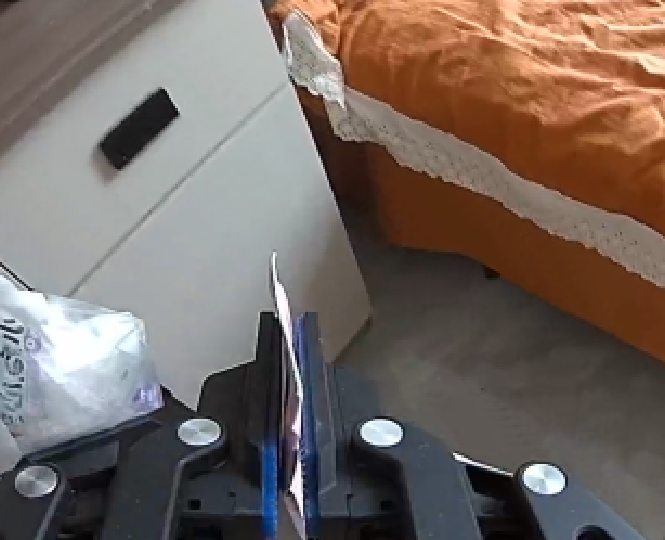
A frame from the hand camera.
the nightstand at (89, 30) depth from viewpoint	33.3 cm
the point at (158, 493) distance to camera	6.3 cm
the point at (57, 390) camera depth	14.2 cm
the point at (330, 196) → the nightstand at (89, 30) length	39.6 cm
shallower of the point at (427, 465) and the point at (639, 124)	The point at (427, 465)
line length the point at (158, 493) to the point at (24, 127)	33.3 cm
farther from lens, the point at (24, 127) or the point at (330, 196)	The point at (330, 196)
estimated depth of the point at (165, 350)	56.6 cm
